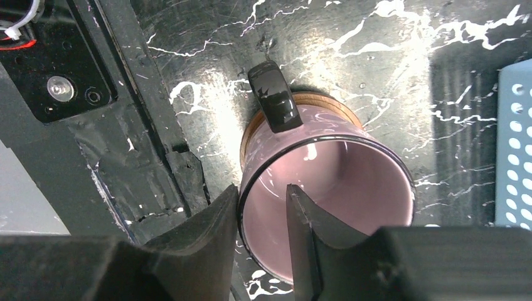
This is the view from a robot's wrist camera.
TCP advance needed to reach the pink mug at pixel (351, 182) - 3 centimeters.
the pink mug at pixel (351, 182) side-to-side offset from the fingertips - 7 centimeters to the right.
